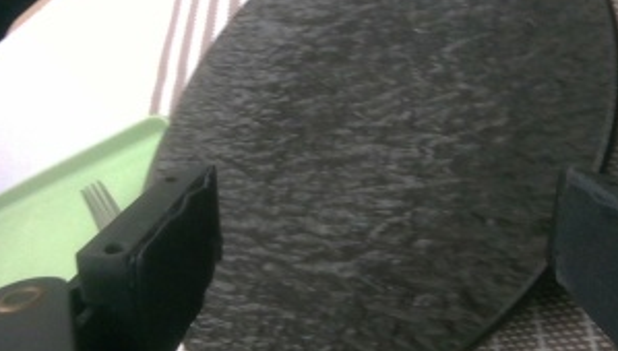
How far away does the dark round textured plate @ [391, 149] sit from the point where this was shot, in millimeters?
~165 mm
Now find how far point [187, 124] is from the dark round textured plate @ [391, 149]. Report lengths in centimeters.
~12.3 cm
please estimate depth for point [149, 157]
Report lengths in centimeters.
~28.7 cm
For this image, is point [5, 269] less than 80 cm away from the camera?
Yes
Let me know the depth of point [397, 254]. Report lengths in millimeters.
~145 mm
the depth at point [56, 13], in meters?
~0.547 m
